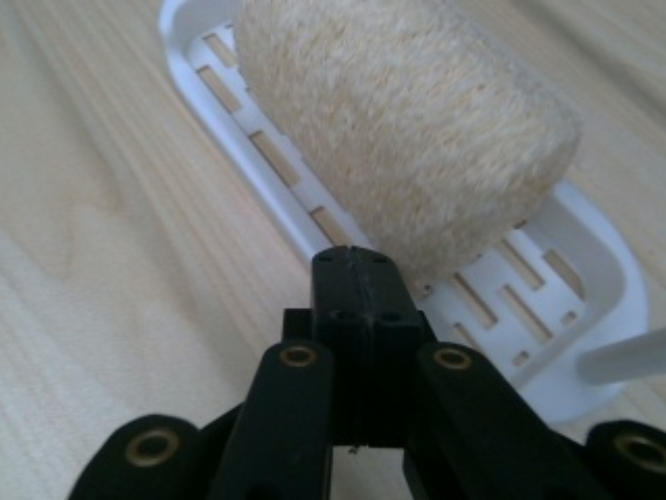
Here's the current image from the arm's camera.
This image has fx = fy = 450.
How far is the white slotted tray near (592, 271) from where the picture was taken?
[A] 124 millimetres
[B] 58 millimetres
A
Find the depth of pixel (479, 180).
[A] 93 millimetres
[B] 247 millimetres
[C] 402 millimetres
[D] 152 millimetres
A
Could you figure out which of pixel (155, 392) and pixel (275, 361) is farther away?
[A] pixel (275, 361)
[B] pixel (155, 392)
B
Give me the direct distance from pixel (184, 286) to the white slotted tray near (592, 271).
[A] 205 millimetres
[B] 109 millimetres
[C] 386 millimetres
B
